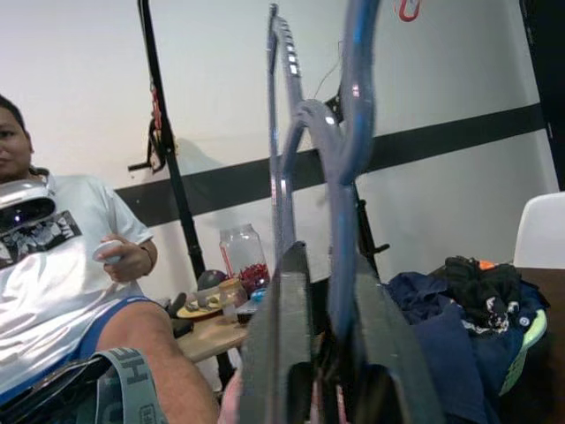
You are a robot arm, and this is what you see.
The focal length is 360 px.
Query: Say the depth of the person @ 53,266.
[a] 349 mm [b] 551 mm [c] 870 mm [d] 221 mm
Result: c
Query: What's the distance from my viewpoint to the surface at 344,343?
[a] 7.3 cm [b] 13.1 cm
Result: a
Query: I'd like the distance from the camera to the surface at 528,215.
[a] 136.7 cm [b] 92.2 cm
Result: a
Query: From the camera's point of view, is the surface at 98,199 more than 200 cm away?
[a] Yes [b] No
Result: b
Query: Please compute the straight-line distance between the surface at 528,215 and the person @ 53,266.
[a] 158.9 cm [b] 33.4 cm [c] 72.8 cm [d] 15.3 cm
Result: a
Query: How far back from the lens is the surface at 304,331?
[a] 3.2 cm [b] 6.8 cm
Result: b
